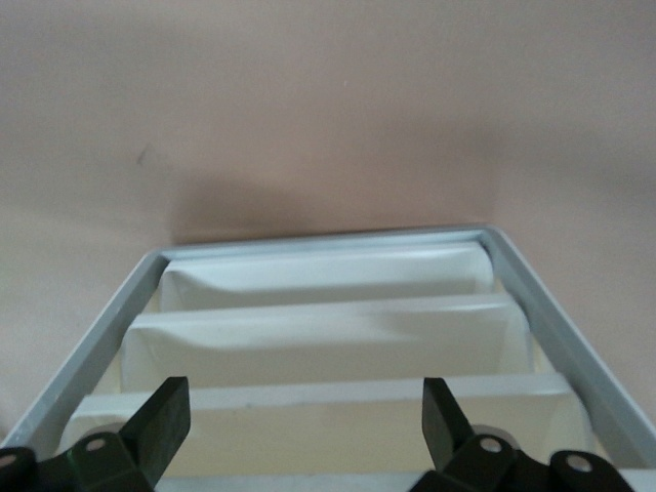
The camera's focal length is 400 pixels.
line length the drawer at pixel (309,436) to the point at (5,366) (meters):
0.407
camera-to-point at (5,366) distance (meters):
0.428
measured depth of the drawer at pixel (309,436) (meters):
0.208
